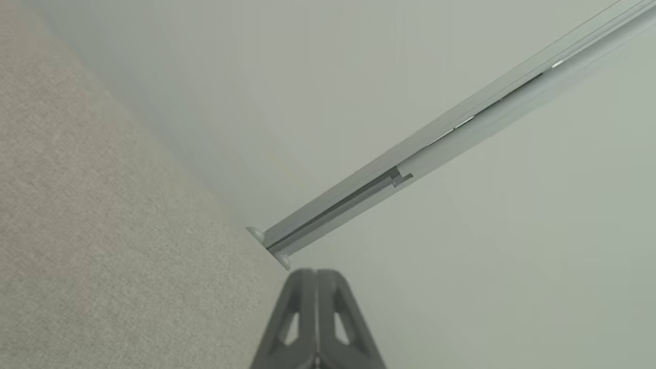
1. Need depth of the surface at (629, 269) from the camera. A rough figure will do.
846 millimeters
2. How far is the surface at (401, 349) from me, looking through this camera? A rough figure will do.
925 millimeters
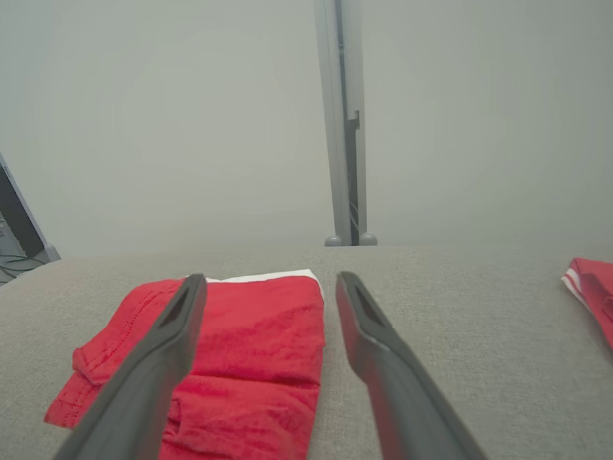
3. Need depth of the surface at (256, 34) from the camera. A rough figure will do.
619 millimeters
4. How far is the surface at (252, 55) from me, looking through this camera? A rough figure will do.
635 millimeters
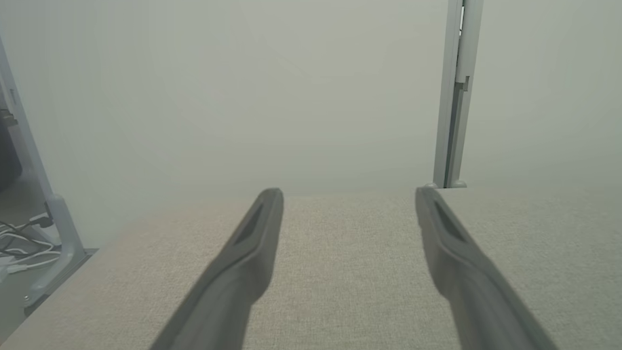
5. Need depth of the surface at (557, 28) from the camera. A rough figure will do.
645 millimeters
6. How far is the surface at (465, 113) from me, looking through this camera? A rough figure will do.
742 millimeters
